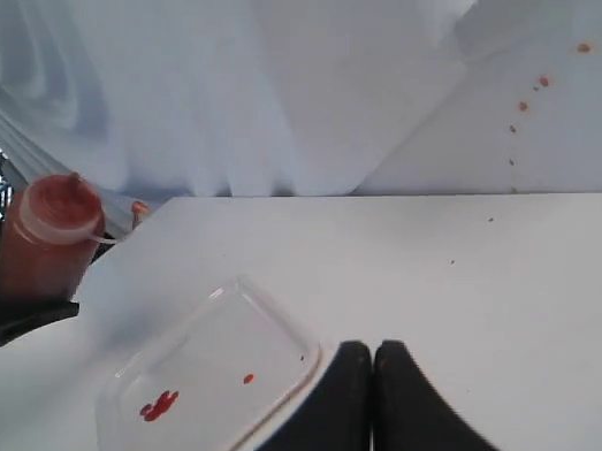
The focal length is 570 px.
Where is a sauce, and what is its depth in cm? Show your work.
Position in the image: (157, 405)
Endpoints: (143, 418), (177, 391)
Span in pixels = sqrt((177 - 143)**2 + (418 - 391)**2) = 43 px
True span ~ 3.9 cm
Distance = focal length * true span / span in pixels = 570 * 3.9 / 43 = 51.7 cm
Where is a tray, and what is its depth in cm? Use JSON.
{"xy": [279, 403], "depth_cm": 43.3}
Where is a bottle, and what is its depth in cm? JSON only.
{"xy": [46, 243], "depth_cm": 48.7}
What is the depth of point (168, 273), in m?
0.831
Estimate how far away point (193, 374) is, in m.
0.543
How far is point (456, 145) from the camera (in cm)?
50.1
